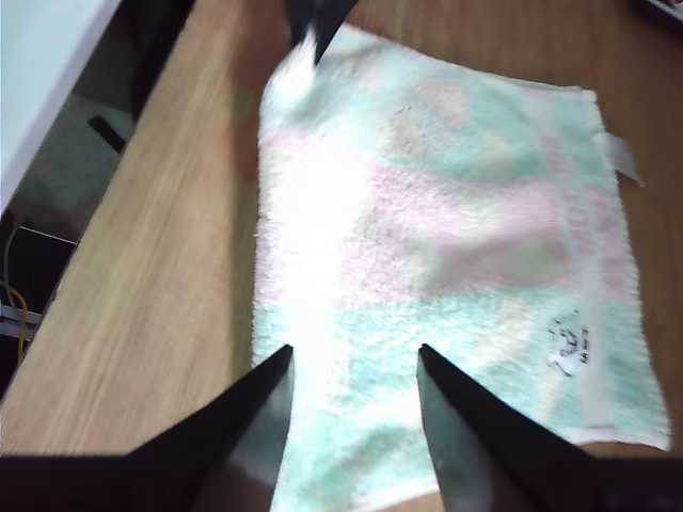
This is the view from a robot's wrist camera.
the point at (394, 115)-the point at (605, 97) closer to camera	the point at (394, 115)
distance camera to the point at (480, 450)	8.6 centimetres
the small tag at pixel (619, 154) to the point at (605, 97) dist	4.9 centimetres
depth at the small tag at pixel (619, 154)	34.7 centimetres
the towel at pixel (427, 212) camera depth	26.0 centimetres
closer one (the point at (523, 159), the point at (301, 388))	the point at (301, 388)
